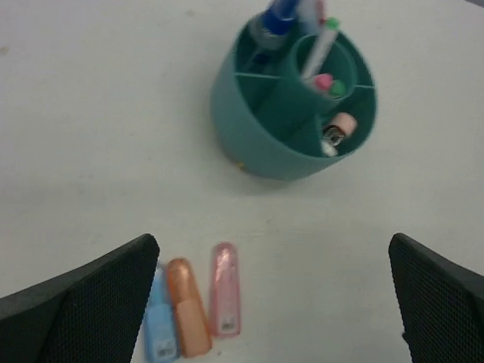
1. With y growing downward, would a filter keeping objects whose y is greater than the y of the blue marker seen at (269, 28) keep the orange marker seen at (196, 342)?
yes
2. Which of the gripper's sides, left or right, faces away from the orange marker seen at (196, 342) from the wrist camera's view?
right
